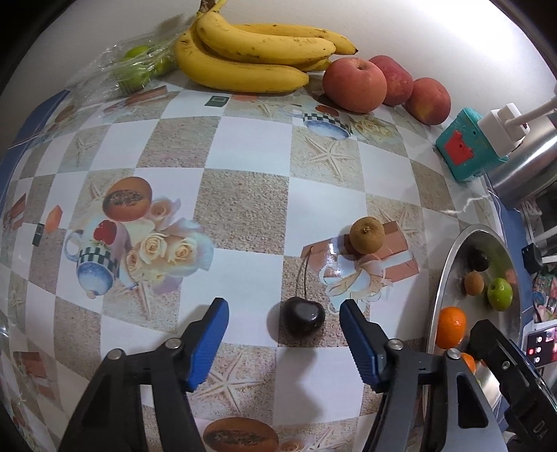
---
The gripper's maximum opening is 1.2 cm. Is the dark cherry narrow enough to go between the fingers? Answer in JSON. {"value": false}
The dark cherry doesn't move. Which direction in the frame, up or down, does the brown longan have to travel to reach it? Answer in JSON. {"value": "down"}
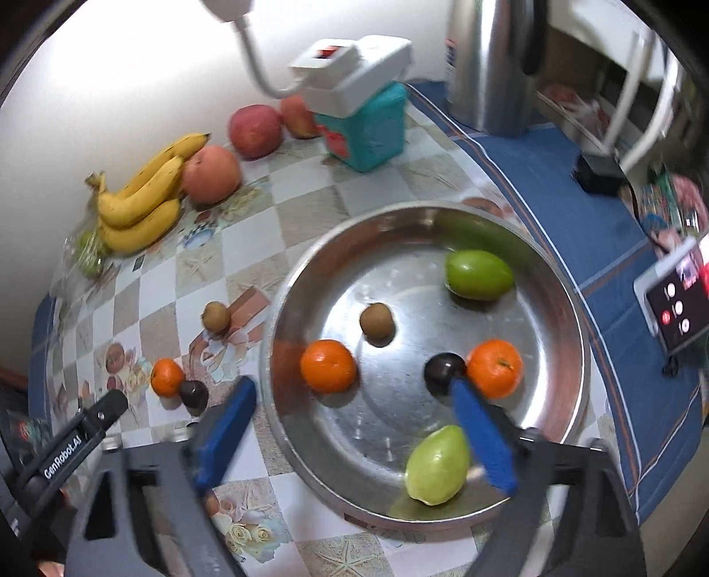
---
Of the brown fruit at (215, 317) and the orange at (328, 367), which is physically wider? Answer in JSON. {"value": "orange"}
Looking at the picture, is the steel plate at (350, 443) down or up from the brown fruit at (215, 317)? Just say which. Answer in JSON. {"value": "down"}
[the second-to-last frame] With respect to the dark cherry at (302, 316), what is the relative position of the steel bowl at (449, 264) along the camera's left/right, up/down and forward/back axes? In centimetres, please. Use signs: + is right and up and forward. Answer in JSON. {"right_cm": 11.7, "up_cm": 2.5, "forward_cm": 1.2}
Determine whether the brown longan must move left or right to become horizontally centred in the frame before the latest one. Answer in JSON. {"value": "left"}
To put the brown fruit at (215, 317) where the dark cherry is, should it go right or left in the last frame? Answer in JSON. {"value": "right"}
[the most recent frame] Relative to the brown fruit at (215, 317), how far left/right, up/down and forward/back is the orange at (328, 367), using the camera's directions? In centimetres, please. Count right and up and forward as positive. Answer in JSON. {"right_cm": 9.8, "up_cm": -2.9, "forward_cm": -3.6}
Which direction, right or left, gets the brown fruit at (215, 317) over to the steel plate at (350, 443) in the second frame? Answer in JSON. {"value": "right"}
